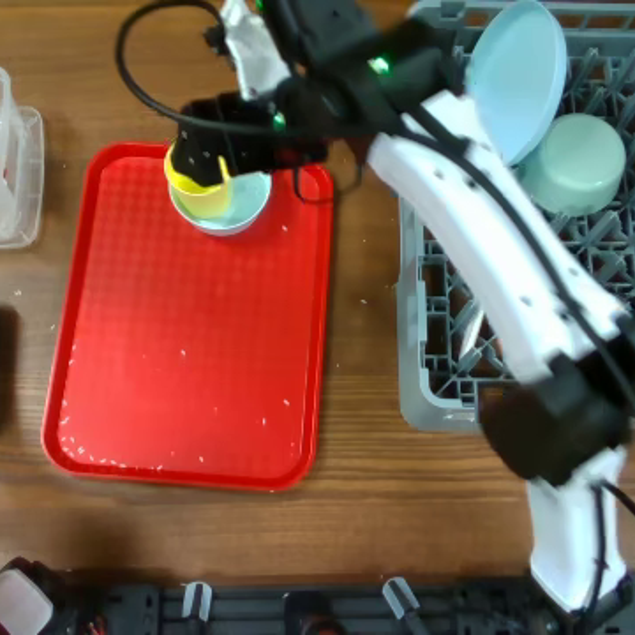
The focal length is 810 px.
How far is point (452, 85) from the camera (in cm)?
49.1
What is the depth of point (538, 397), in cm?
45.2
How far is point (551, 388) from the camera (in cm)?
45.3
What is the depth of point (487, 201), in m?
0.477
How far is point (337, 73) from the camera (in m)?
0.490
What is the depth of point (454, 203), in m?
0.479
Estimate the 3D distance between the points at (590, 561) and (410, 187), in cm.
33.6
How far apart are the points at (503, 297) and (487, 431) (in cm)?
12.3
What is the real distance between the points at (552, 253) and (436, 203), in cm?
7.4
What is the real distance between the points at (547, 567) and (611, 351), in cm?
23.6
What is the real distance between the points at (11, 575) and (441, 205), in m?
0.464
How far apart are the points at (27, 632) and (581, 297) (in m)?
0.465
